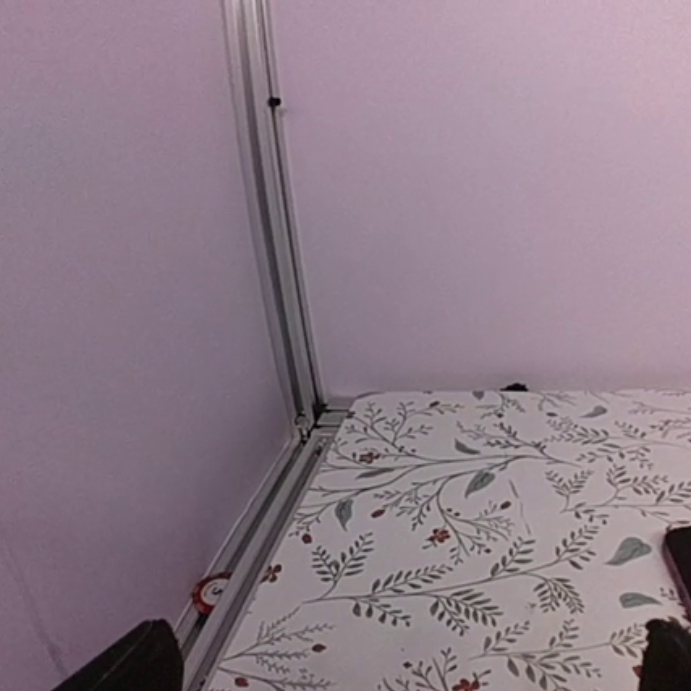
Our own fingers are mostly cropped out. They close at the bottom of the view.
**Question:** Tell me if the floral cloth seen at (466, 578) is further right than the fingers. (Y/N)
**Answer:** Y

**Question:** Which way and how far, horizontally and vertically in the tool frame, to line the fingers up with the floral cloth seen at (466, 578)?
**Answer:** The gripper should go 0.034 m right and 0.143 m down.

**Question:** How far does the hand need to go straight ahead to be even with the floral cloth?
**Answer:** 0.160 m more.

